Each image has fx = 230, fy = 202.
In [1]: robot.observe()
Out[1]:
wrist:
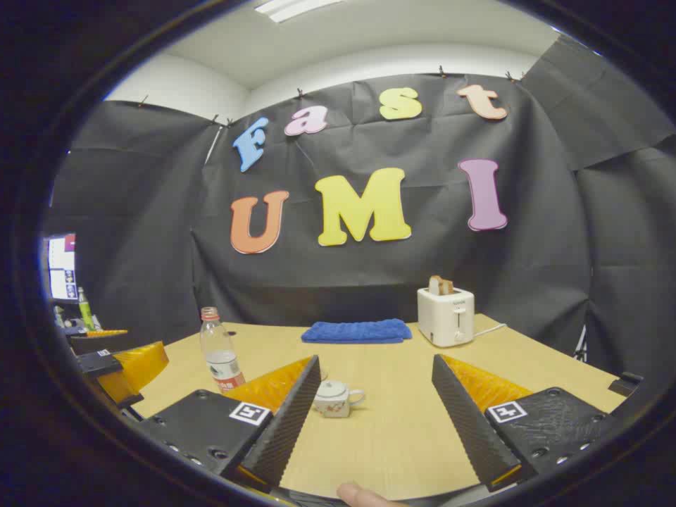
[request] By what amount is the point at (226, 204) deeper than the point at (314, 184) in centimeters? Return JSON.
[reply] {"estimate_cm": 15.5}
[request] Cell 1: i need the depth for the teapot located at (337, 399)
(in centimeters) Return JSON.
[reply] {"estimate_cm": 27.8}
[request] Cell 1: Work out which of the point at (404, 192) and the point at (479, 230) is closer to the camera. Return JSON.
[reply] {"estimate": "point at (479, 230)"}
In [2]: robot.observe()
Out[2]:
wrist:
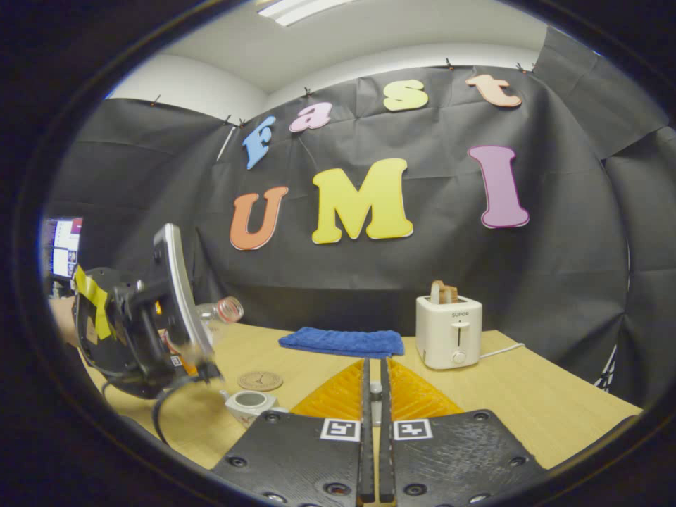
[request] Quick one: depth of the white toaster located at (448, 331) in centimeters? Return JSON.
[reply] {"estimate_cm": 38.0}
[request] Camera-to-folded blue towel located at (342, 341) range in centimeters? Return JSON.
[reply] {"estimate_cm": 62.6}
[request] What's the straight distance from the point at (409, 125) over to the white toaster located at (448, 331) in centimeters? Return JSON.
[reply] {"estimate_cm": 81.8}
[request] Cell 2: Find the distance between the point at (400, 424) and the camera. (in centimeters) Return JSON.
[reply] {"estimate_cm": 5.9}
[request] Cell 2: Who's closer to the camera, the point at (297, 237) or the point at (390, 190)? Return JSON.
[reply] {"estimate": "point at (390, 190)"}
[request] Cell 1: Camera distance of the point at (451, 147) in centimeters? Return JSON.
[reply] {"estimate_cm": 72.4}
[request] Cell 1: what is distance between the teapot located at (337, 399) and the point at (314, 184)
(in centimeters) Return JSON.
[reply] {"estimate_cm": 87.9}
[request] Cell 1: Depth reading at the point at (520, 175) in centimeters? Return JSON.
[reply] {"estimate_cm": 59.4}
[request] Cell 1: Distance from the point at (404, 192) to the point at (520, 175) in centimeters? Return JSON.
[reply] {"estimate_cm": 48.1}
